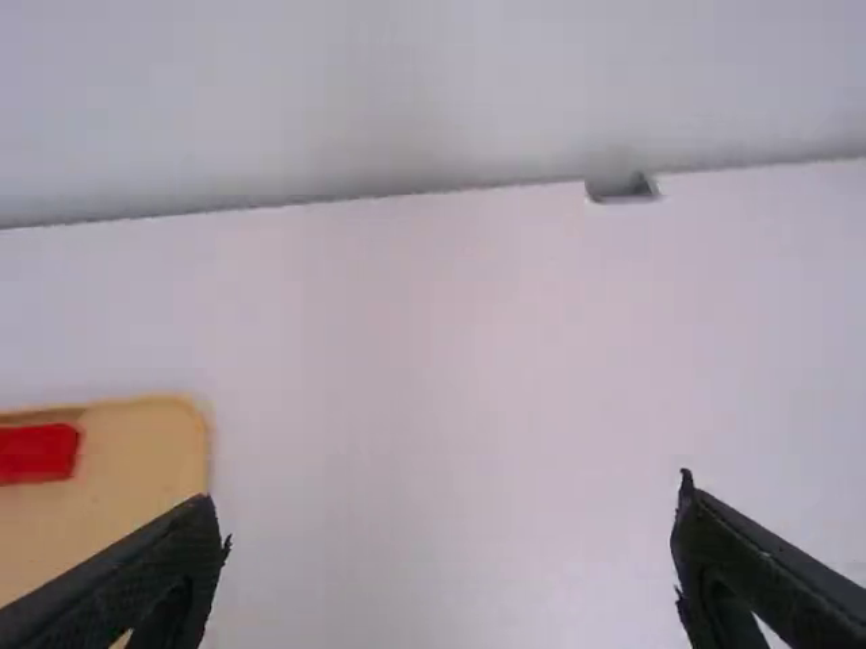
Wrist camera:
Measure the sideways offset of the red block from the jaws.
Left 9.9 inches
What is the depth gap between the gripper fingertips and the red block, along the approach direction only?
7.3 inches
